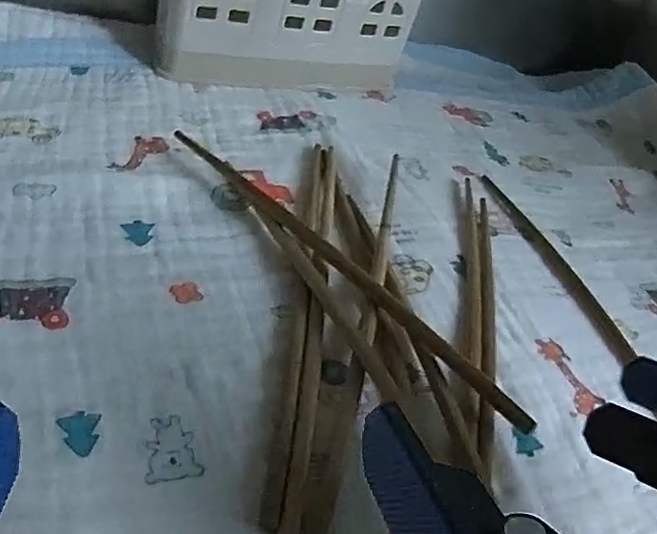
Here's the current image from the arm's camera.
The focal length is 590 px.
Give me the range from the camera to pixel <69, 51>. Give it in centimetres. ~37.7 centimetres.
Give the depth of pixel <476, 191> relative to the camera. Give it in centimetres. ~38.6 centimetres.
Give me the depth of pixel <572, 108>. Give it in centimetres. ~56.9 centimetres.
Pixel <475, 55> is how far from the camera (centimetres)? ~58.1 centimetres.
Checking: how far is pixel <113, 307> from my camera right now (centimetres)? ~23.4 centimetres.
